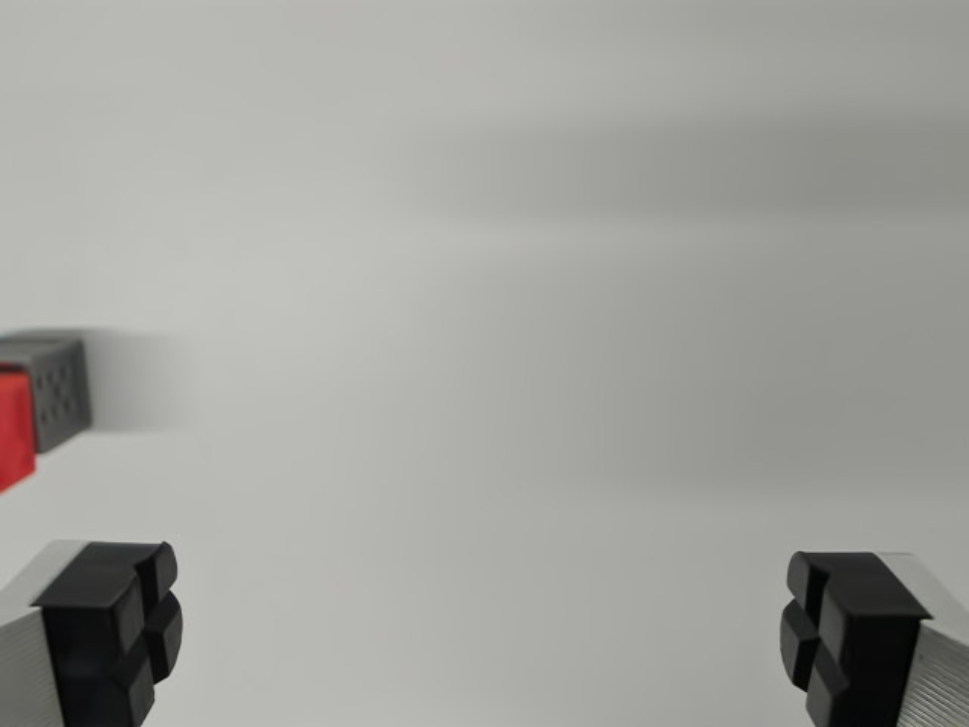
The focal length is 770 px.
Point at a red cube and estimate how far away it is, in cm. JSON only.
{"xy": [14, 430], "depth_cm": 39.3}
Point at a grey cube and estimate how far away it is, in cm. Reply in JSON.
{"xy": [53, 391], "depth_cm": 42.5}
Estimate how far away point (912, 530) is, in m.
0.471
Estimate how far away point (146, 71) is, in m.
0.421
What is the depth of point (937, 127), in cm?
42.2
